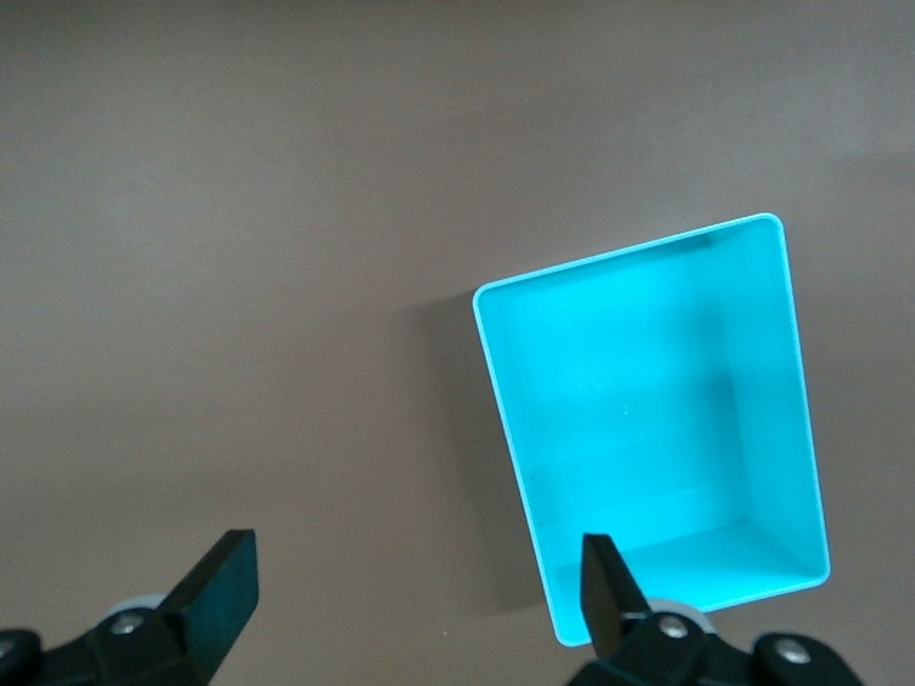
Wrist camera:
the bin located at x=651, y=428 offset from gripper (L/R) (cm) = right: 20.1
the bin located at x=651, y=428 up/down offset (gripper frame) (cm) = down: 6.5
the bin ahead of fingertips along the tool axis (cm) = 37.0
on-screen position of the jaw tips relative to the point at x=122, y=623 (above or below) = above
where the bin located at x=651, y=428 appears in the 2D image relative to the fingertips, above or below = above
